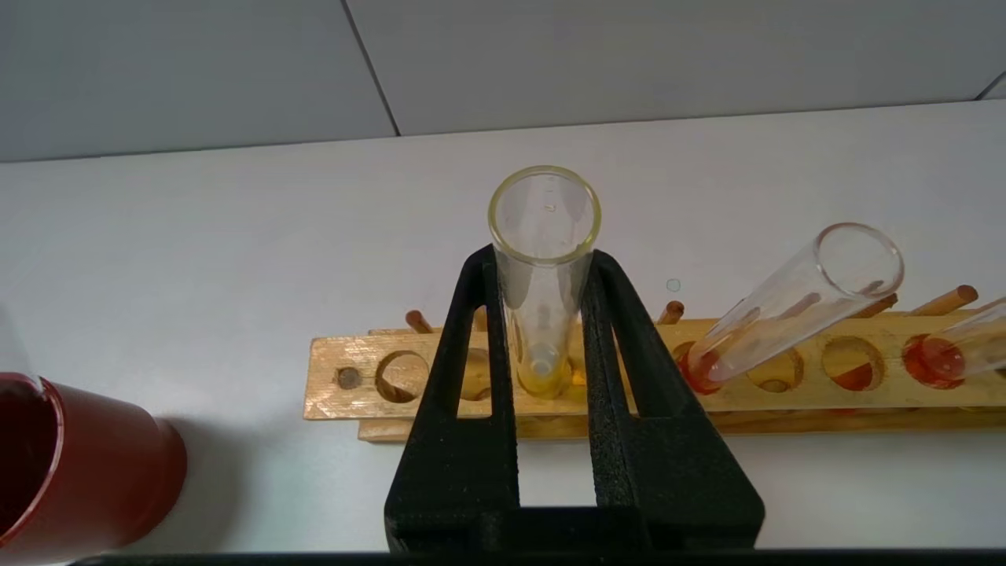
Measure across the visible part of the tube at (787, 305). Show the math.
Real size ≈ 1.8 cm
Endpoints: (771, 275), (805, 338)
Size in pixels = sqrt((805 - 771)^2 + (338 - 275)^2) = 72 px
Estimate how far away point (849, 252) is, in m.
0.107
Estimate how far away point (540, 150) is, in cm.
36.2
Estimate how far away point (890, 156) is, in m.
0.330
